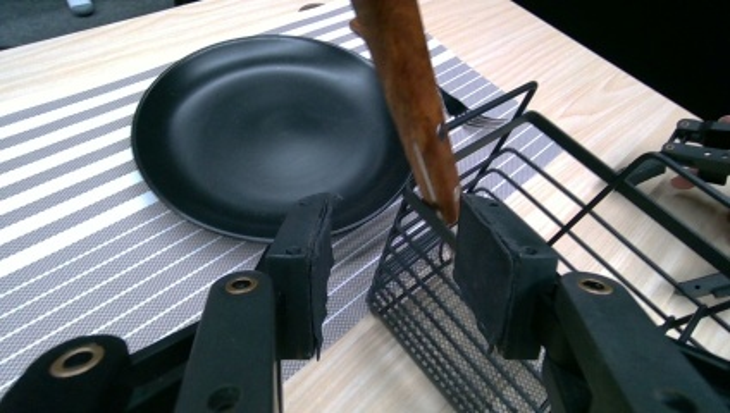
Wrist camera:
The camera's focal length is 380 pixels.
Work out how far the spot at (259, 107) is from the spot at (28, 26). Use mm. around 1527 mm
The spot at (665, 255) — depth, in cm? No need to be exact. around 29 cm
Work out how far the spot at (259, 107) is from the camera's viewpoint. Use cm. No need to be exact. around 31 cm
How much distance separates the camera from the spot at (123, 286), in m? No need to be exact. around 0.22 m
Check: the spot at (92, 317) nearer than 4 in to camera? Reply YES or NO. NO
